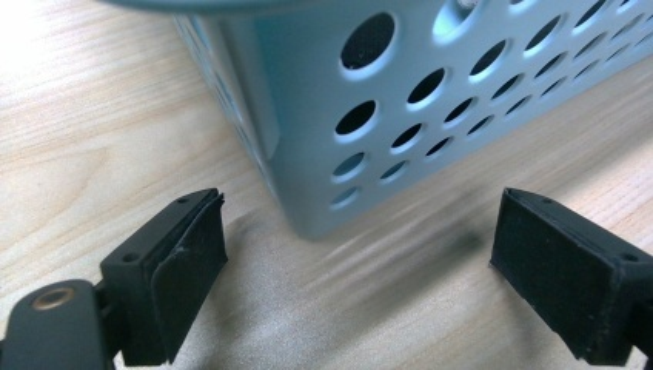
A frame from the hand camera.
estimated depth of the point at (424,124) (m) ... 0.076
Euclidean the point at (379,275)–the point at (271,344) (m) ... 0.036
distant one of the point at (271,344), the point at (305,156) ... point at (271,344)
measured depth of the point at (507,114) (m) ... 0.103
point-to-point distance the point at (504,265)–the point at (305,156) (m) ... 0.063
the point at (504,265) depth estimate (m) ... 0.088
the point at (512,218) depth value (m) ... 0.082
